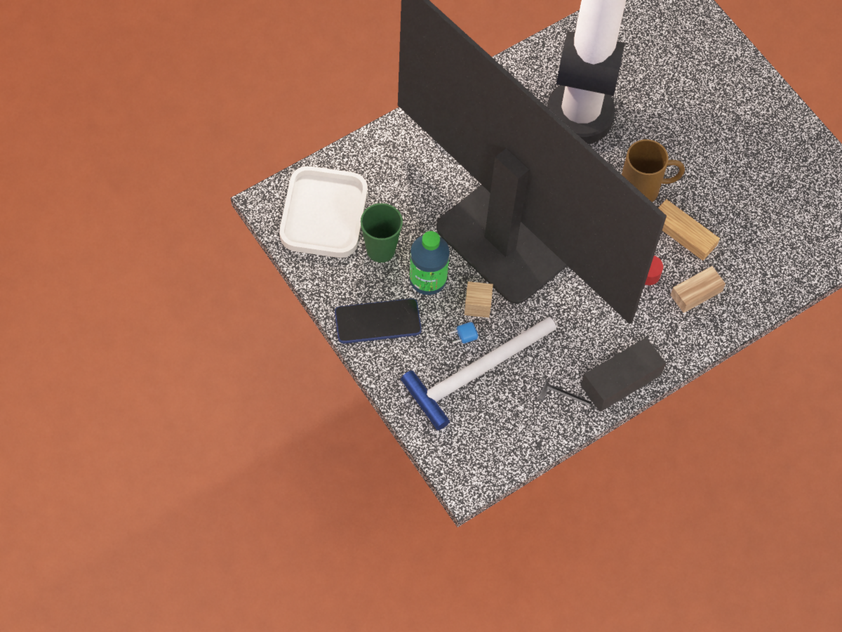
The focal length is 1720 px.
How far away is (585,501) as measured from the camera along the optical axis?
3695mm

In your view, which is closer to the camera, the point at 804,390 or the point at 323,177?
the point at 323,177

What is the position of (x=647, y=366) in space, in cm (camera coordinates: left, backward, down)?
(-38.3, -290.7, 8.6)

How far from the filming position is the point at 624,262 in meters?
2.75

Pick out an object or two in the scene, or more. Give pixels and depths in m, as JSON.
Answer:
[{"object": "block", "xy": [623, 374], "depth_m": 2.900}, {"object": "cube", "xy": [478, 299], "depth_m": 2.961}]

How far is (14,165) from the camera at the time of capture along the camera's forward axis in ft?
13.19

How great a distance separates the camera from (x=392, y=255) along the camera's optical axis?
3.03m

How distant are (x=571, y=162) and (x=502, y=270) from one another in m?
0.40

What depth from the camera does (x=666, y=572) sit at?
3630 mm

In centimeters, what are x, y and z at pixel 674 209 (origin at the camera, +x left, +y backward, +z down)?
(-45.3, -307.2, -19.0)

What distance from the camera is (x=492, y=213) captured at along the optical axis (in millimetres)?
2960

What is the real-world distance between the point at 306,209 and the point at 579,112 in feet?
1.72

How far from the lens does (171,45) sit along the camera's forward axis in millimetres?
4185

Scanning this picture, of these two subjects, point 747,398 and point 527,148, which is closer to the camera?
point 527,148

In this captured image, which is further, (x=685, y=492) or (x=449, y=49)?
(x=685, y=492)

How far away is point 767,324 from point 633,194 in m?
0.55

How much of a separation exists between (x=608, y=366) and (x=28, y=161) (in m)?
1.73

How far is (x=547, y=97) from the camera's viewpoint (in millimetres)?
3201
